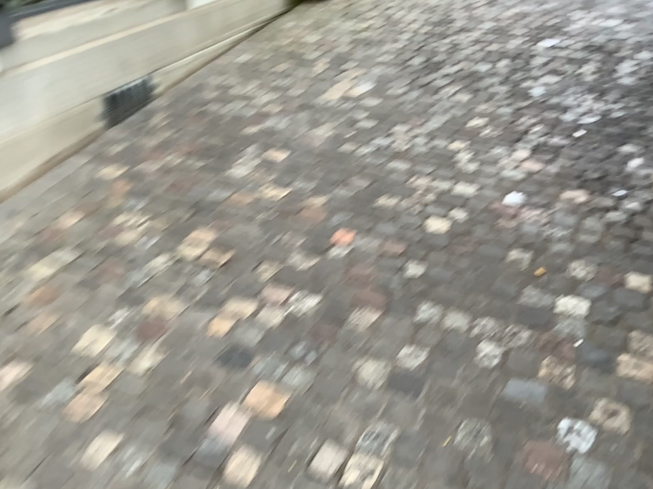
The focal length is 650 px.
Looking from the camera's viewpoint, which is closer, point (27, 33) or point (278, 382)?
point (278, 382)

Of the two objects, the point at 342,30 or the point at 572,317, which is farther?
the point at 342,30

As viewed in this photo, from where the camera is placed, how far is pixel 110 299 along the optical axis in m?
2.10

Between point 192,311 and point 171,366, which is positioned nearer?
point 171,366

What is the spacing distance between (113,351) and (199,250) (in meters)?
0.52

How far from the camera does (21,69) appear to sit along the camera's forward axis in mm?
2654

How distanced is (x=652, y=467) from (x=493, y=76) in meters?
2.61

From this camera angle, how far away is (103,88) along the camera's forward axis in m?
3.10

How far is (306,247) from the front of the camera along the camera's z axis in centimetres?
232

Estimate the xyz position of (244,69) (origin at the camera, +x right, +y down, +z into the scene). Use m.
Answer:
(-0.49, -1.05, 3.89)

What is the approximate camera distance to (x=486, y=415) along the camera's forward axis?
1690 millimetres

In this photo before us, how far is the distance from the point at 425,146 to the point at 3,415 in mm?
2004

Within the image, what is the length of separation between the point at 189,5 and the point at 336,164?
4.93ft

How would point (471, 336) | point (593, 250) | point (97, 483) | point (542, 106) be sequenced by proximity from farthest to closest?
point (542, 106)
point (593, 250)
point (471, 336)
point (97, 483)

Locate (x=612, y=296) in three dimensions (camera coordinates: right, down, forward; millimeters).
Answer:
(919, 167, 2076)

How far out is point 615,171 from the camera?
2.77 metres

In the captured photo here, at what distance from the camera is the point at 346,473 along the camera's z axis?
155 centimetres

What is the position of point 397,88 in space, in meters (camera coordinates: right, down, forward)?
(0.39, -0.86, 3.54)

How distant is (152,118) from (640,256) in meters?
2.33

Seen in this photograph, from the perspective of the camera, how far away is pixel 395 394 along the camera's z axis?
5.76ft

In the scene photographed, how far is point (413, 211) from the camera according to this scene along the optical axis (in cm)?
251

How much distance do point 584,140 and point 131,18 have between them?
2297 millimetres

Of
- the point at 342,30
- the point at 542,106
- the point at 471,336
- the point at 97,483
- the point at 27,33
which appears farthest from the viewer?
the point at 342,30
